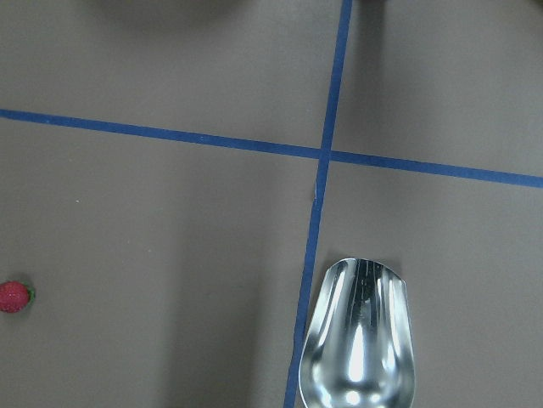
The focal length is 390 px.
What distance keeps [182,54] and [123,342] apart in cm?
29.5

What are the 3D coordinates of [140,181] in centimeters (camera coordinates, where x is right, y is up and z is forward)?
(-13.3, 2.1, 39.6)

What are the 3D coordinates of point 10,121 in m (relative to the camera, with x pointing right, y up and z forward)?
(-0.275, 0.086, 0.411)

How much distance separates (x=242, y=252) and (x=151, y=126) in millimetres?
158

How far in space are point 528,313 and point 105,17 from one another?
50.5 cm

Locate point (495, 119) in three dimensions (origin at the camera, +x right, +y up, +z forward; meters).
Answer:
(0.210, 0.078, 0.368)

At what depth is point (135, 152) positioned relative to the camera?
1.304 ft

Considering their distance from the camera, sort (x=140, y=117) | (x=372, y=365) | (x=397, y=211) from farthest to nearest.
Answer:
(x=140, y=117)
(x=397, y=211)
(x=372, y=365)

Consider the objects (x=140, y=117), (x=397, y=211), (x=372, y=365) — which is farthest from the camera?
(x=140, y=117)

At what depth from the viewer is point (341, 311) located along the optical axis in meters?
0.352

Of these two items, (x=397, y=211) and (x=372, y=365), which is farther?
(x=397, y=211)

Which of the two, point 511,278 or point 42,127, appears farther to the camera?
point 42,127

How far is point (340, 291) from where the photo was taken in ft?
1.171

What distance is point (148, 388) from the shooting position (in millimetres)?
384

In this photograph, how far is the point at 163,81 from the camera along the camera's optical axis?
15.71 inches

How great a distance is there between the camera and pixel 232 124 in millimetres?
390

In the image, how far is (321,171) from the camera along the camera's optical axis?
380mm

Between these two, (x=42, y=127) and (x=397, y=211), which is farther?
(x=42, y=127)

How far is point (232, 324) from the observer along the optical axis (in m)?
0.380

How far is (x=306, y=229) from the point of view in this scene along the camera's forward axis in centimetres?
37.9

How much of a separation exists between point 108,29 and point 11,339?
33.4 centimetres

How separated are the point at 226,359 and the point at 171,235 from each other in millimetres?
132

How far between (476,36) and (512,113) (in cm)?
8.1
